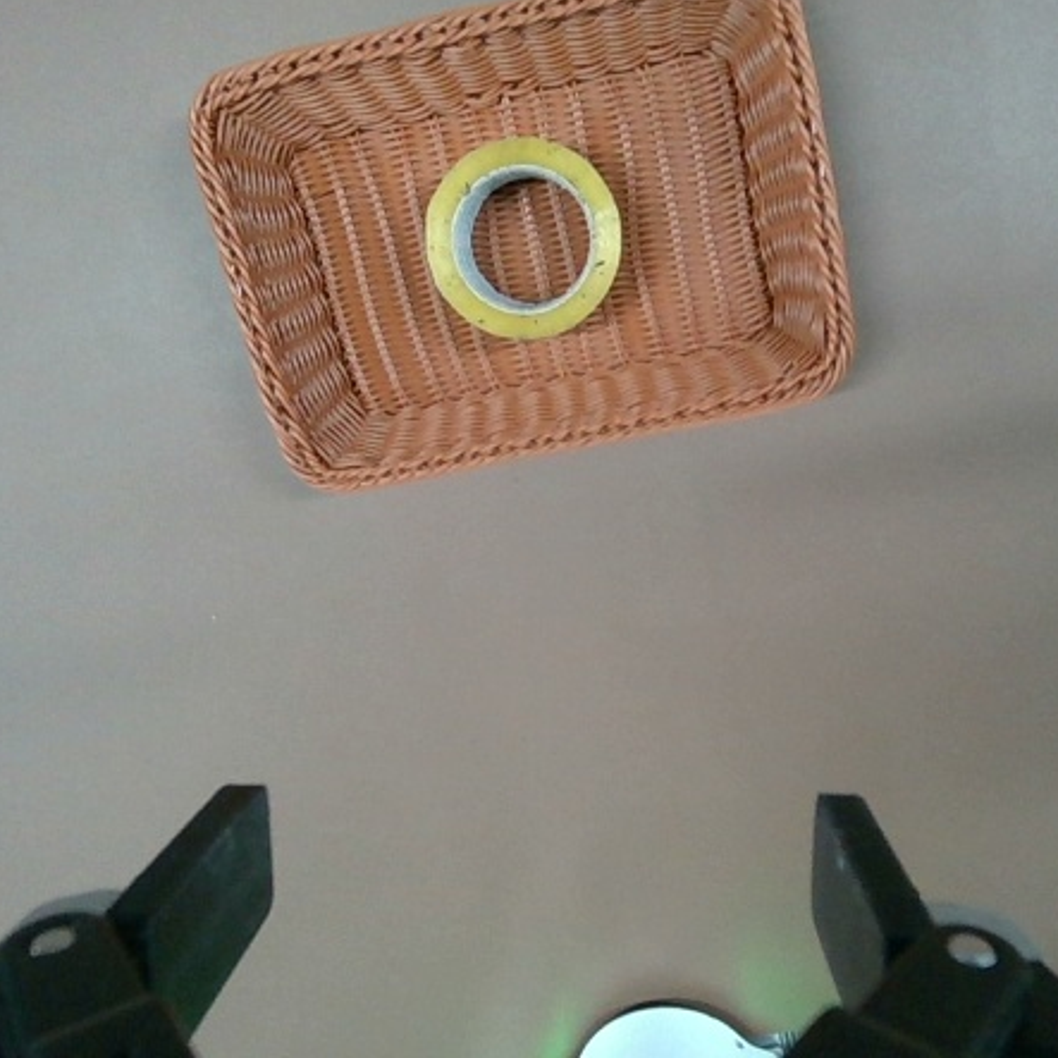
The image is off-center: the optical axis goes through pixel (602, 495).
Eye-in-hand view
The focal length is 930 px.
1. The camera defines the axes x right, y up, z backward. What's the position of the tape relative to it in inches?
(-2.0, 7.4, -20.3)
